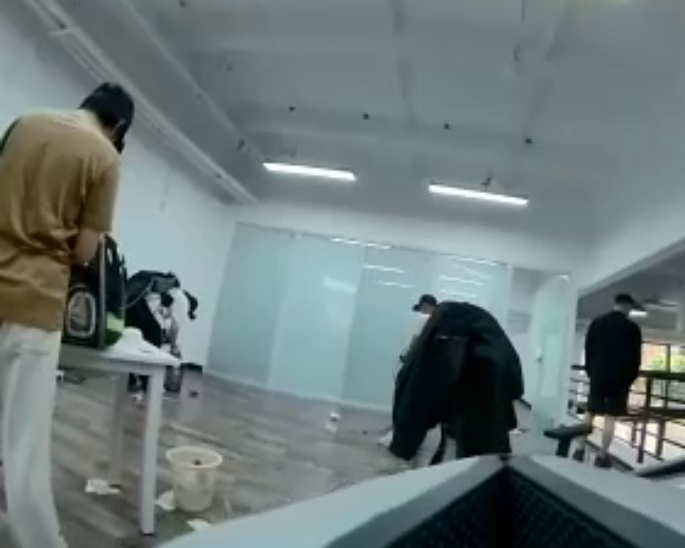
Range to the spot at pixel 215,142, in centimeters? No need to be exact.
From the lens, the spot at pixel 215,142 is about 495 centimeters away.
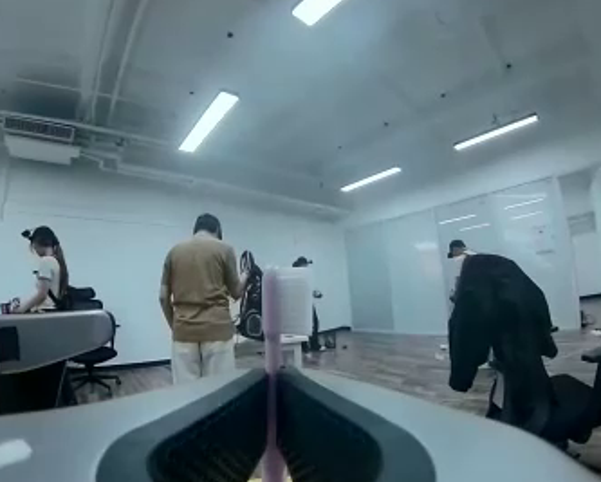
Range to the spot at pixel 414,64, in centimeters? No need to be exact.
From the lens, the spot at pixel 414,64 is about 287 centimeters away.
